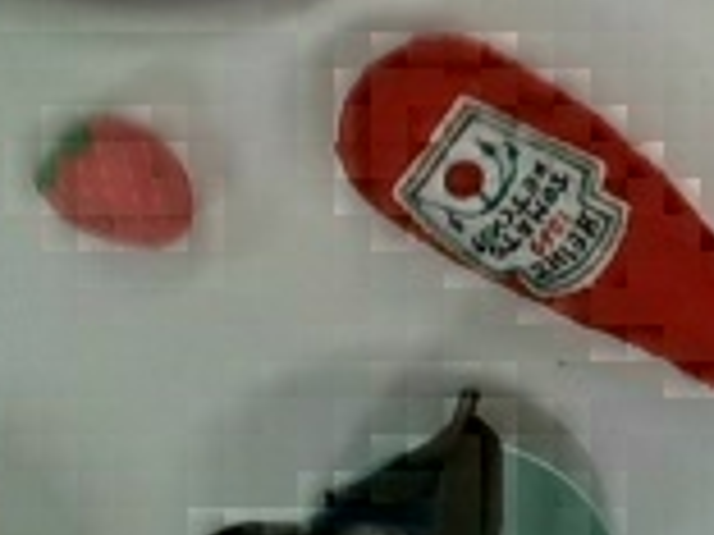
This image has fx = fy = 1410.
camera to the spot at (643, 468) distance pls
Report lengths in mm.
About 524 mm.
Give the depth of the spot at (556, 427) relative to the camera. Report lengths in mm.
Close to 533 mm.
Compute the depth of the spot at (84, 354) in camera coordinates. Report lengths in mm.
Approximately 562 mm.
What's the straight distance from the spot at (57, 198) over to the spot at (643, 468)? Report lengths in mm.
239 mm or so.
